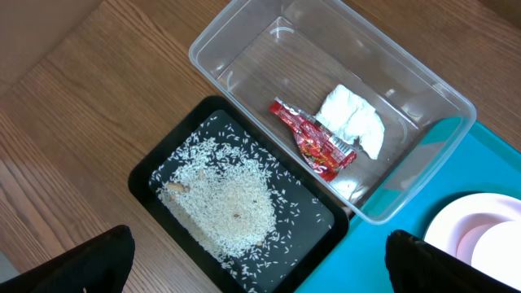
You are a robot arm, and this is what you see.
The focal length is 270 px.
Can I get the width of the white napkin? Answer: 62 millimetres.
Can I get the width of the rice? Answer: 189 millimetres.
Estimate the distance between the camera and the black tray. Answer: 420 millimetres.
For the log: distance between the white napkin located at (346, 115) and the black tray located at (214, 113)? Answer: 200 millimetres.
